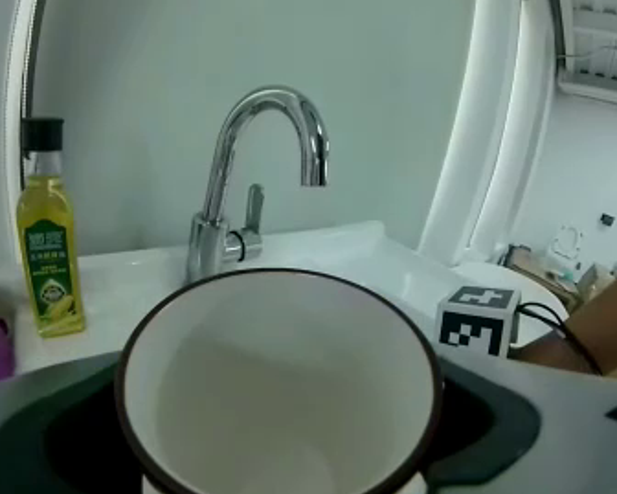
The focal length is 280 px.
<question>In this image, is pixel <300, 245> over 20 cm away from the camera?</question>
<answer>yes</answer>
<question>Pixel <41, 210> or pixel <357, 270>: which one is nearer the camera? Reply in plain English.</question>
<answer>I'd say pixel <41, 210>.</answer>
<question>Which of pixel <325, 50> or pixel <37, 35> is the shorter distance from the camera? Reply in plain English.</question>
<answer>The closer one is pixel <37, 35>.</answer>
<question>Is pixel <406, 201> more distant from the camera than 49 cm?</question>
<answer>yes</answer>
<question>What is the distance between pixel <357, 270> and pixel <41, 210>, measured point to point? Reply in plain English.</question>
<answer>Somewhere around 49.5 cm.</answer>
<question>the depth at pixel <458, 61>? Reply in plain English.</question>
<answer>103.5 cm.</answer>
